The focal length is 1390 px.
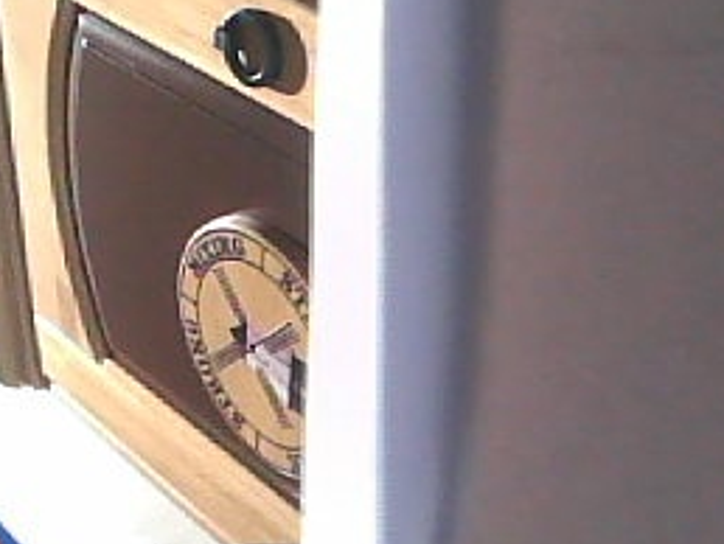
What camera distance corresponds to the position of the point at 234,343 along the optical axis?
894mm

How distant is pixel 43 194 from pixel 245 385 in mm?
263

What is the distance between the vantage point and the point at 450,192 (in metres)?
0.074

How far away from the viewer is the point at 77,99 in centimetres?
94.9

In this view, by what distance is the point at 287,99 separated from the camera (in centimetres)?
75.7

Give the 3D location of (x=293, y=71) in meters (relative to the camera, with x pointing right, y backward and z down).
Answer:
(-0.037, -0.739, -0.107)

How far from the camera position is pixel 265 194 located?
824 millimetres

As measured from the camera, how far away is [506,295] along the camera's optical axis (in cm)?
56.1

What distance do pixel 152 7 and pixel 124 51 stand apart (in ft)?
0.184

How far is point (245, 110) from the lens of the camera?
79.8cm

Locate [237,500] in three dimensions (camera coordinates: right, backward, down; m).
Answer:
(-0.091, -1.007, 0.167)

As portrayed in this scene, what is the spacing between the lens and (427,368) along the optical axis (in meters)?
0.075

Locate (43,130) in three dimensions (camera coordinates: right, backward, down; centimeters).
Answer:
(-23.1, -100.0, -10.3)

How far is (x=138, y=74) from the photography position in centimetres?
87.2
